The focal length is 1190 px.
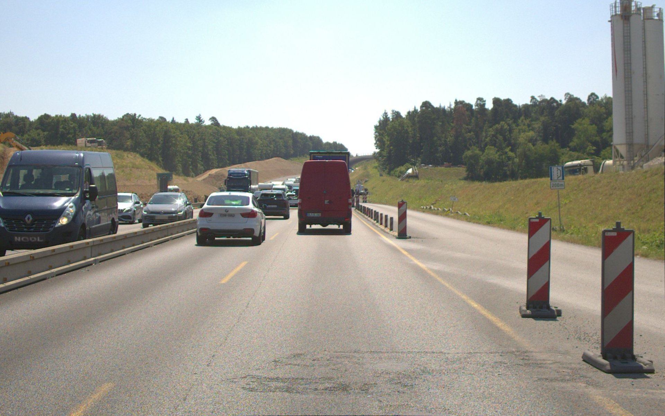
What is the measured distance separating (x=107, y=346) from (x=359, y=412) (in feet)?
14.1

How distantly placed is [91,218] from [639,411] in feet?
64.4

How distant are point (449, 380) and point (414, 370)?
646mm

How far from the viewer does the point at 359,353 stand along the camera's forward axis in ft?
36.7

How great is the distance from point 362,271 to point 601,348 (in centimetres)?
1088

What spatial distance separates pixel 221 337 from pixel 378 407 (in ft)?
13.3

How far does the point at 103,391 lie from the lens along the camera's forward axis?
9165mm

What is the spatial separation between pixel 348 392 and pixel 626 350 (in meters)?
2.70

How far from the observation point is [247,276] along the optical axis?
20.9m

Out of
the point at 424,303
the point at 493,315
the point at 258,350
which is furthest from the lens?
the point at 424,303

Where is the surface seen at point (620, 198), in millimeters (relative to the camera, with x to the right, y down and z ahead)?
(13037, -248, 53315)

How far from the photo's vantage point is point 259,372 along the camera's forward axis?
10071 mm

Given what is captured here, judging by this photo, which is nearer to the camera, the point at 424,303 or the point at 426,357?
the point at 426,357

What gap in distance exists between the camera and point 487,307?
51.1 ft

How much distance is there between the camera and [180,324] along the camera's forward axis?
13.5 metres

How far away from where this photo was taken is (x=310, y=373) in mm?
10073

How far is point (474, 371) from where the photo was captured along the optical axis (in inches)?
400

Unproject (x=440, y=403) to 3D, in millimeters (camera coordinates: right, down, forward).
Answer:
(796, 1436, 8582)

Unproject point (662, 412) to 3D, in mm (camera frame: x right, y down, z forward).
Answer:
(2333, 1452, 8335)

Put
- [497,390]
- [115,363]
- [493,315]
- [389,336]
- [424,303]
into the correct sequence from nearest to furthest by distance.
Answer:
[497,390] < [115,363] < [389,336] < [493,315] < [424,303]

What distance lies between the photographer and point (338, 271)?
73.3ft

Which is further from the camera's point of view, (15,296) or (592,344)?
(15,296)
